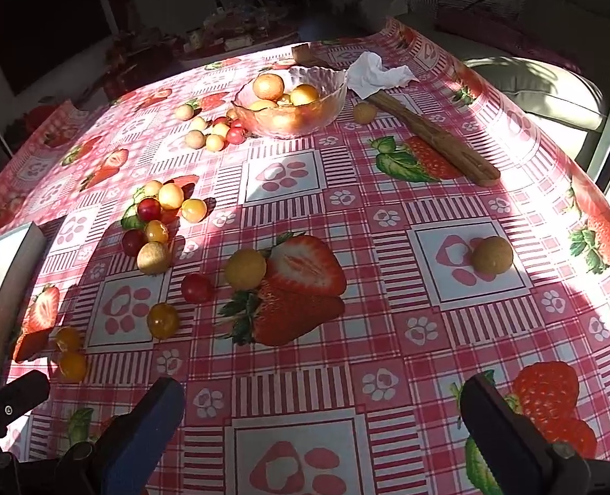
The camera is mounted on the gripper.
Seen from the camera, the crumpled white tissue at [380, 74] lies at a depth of 358 mm.
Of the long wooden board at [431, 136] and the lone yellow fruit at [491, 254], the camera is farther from the long wooden board.
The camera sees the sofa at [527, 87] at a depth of 542 mm.
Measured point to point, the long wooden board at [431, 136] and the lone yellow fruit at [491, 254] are 156 mm apart.
